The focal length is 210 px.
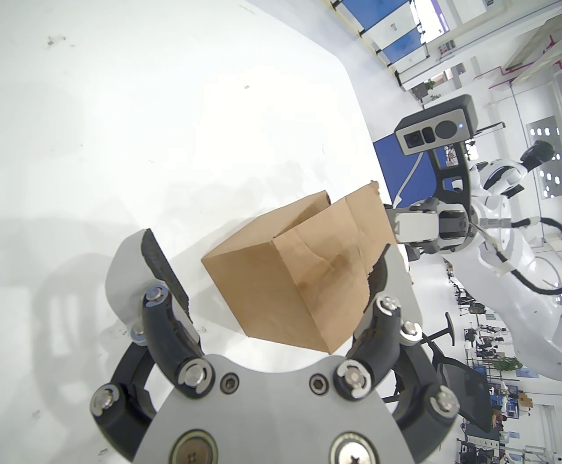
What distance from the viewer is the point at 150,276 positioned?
87mm

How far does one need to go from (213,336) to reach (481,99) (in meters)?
7.124

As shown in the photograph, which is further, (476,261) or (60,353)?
(476,261)

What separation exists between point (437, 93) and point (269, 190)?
7.282 metres

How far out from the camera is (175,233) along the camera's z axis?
157 mm

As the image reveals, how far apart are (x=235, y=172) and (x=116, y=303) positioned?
0.160 meters

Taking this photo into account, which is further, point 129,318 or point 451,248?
point 451,248

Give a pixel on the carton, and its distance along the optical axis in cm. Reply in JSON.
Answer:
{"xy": [285, 281], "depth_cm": 11.6}

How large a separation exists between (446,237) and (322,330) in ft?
0.489

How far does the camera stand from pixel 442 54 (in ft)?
14.344

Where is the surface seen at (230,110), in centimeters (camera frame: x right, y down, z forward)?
(-4.6, -13.5, 22.0)

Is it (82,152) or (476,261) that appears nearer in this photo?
(82,152)

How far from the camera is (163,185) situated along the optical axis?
0.517 ft

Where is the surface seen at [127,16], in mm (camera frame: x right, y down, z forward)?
(-122, -184, 155)

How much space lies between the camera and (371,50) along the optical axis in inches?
160.08

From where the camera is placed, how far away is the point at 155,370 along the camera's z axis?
132mm

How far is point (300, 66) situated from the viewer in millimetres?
352

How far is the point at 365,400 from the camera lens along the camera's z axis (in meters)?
0.052
